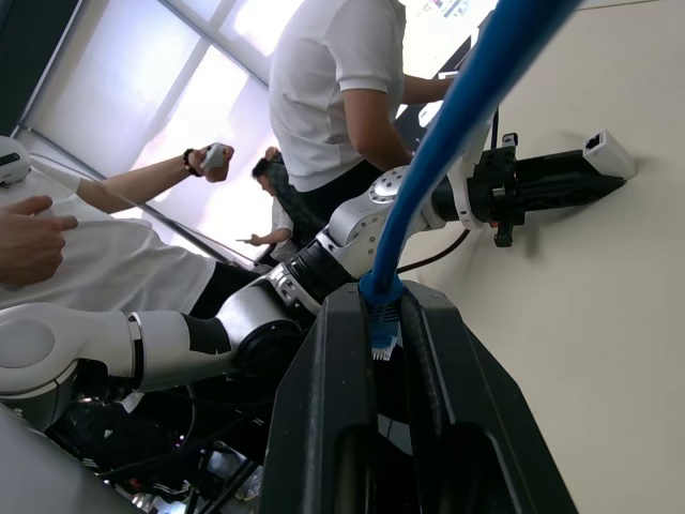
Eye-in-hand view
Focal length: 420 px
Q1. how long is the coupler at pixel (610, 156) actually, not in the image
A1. The longest visible dimension of the coupler at pixel (610, 156) is 4.1 centimeters.

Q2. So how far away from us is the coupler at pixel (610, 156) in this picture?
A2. The depth of the coupler at pixel (610, 156) is 28.8 centimeters.

